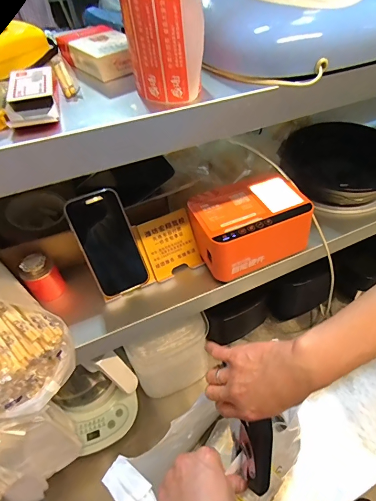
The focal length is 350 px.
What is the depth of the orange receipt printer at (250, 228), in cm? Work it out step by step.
Edge pixels: (196, 246), (309, 200)
True size ≈ 19.2 cm
Apparent size = sqrt((309 - 196)^2 + (246 - 200)^2) = 122 px
Distance = focal length * true size / apparent size = 350 * 19.2 / 122 = 55.1 cm
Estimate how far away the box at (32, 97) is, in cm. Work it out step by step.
Edge pixels: (25, 69), (34, 126)
True size ≈ 5.0 cm
Apparent size = sqrt((34 - 25)^2 + (126 - 69)^2) = 58 px
Distance = focal length * true size / apparent size = 350 * 5.0 / 58 = 30.2 cm
